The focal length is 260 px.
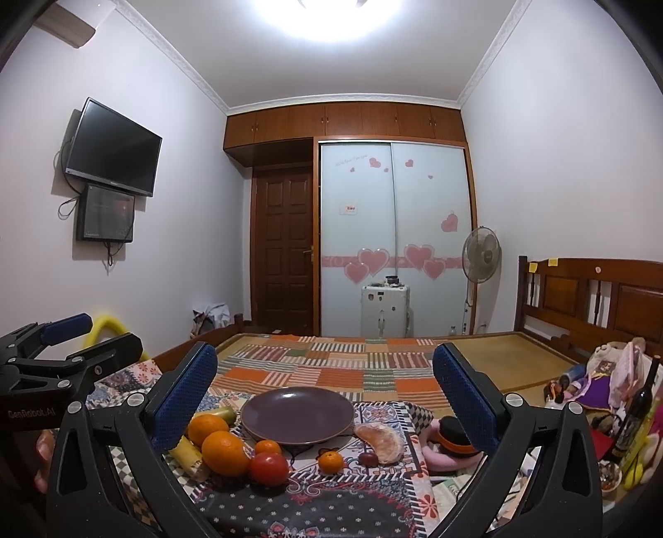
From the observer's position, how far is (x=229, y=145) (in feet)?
7.848

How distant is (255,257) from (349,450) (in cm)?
294.0

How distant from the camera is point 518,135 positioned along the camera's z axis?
120.3 centimetres

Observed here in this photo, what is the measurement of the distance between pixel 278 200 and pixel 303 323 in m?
1.527

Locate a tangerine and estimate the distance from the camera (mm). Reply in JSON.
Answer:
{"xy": [330, 461], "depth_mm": 268}

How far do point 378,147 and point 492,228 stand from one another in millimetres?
1306

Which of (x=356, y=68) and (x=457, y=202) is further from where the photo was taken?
(x=457, y=202)

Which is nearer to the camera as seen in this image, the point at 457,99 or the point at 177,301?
the point at 177,301

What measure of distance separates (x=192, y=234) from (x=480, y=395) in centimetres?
230.7

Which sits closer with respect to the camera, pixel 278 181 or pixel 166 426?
pixel 166 426

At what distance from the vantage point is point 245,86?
1955 millimetres

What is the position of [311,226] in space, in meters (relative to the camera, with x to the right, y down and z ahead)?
(-0.146, -0.557, 2.965)

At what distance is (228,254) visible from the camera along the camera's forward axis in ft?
8.941

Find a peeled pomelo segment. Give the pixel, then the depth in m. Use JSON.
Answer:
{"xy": [381, 444], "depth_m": 0.312}

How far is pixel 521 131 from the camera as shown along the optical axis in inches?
45.25

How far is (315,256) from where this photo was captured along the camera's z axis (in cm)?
233.0

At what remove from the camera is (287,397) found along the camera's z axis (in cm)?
46.4

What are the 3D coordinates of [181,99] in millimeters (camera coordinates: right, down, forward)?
(-1196, -1475, 1531)

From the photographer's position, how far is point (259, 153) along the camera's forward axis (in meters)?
2.612
